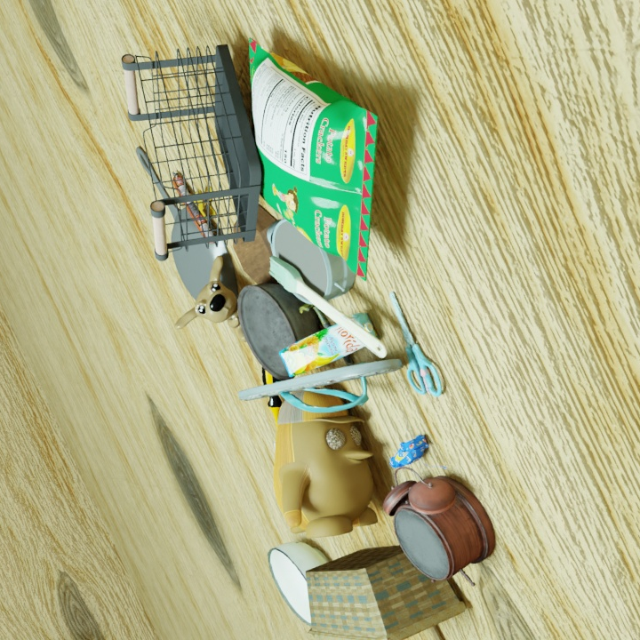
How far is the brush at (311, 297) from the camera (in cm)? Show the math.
Edge pixels: (270, 260), (384, 358)
Real size across the line of sight: about 18.7 cm
Apparent size = sqrt((384 - 270)^2 + (358 - 260)^2) = 150 px
Focal length: about 820 px
Distance = focal length * real size / apparent size = 820 * 18.7 / 150 = 102.2 cm
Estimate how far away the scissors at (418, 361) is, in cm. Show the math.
Edge pixels: (389, 293), (444, 389)
Real size across the line of sight: about 13.2 cm
Apparent size = sqrt((444 - 389)^2 + (389 - 293)^2) = 111 px
Distance = focal length * real size / apparent size = 820 * 13.2 / 111 = 97.5 cm
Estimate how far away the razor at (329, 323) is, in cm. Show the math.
Edge pixels: (317, 310), (352, 364)
Real size across the line of sight: about 8.6 cm
Apparent size = sqrt((352 - 317)^2 + (364 - 310)^2) = 64 px
Distance = focal length * real size / apparent size = 820 * 8.6 / 64 = 110.2 cm
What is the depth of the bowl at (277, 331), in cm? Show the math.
Edge pixels: (244, 286), (312, 334)
Real size across the line of sight: about 11.7 cm
Apparent size = sqrt((312 - 244)^2 + (334 - 286)^2) = 83 px
Distance = focal length * real size / apparent size = 820 * 11.7 / 83 = 115.6 cm
